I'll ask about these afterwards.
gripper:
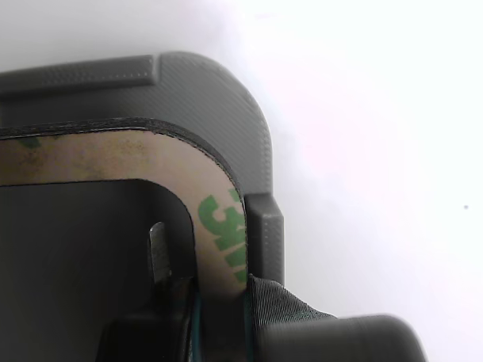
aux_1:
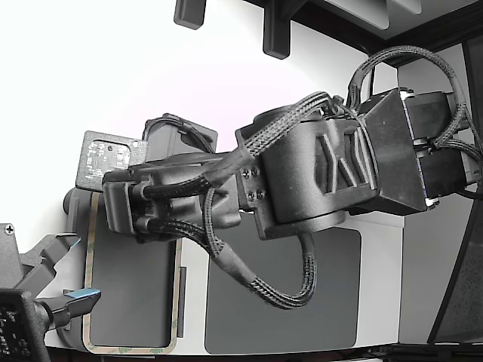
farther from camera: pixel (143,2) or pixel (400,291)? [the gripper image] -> Pixel (400,291).
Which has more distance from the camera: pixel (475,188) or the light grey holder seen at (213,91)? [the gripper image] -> Pixel (475,188).
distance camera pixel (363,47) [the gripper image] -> 0.212 m.
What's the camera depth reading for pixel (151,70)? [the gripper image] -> 0.136 m.
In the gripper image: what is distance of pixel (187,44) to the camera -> 0.207 m.
